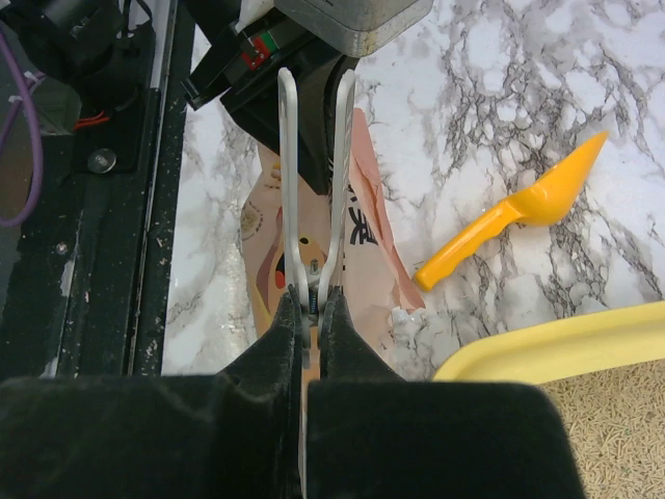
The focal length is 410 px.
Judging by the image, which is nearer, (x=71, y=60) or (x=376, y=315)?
(x=376, y=315)

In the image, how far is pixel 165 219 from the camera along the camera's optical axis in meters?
0.423

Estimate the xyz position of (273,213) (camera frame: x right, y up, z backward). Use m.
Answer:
(-0.049, 0.031, -0.329)

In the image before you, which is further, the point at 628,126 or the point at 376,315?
the point at 628,126

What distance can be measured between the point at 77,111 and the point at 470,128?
444 millimetres

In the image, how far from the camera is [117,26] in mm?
378

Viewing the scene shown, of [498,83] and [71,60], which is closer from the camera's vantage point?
[71,60]

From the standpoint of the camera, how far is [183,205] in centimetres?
42.4

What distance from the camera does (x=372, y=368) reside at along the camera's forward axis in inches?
3.26

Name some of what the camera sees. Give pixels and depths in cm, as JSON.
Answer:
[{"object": "white spring clip", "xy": [290, 157], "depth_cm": 12.6}]

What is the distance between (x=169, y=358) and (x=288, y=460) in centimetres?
35.3

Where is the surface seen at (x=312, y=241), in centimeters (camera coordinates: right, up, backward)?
(-1.6, 0.7, -28.1)

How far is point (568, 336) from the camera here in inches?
11.24

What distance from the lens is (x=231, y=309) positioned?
38.9 cm

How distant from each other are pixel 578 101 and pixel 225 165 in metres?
0.398

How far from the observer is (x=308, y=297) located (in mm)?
137

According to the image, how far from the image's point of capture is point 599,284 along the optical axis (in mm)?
389

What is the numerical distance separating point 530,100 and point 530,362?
1.048 feet
